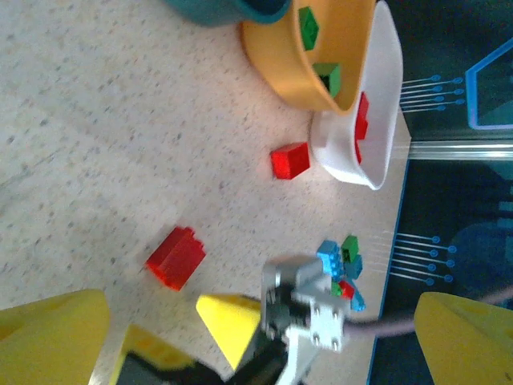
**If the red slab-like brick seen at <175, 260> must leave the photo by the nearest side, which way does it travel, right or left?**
left

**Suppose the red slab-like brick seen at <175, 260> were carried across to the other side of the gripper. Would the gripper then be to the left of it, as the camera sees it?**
yes

